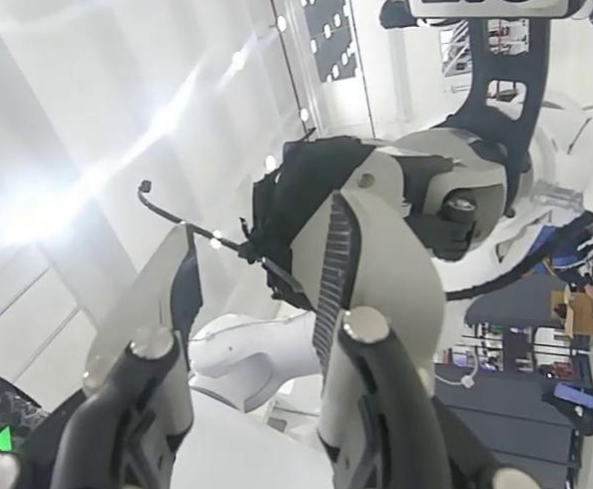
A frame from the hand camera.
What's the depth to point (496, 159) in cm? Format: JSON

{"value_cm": 23.9}

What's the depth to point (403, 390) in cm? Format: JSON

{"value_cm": 8.7}

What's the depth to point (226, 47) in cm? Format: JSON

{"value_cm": 575.6}

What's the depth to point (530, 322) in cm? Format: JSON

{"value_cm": 438.6}

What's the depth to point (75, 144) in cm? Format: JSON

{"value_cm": 359.0}

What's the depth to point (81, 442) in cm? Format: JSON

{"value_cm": 7.5}

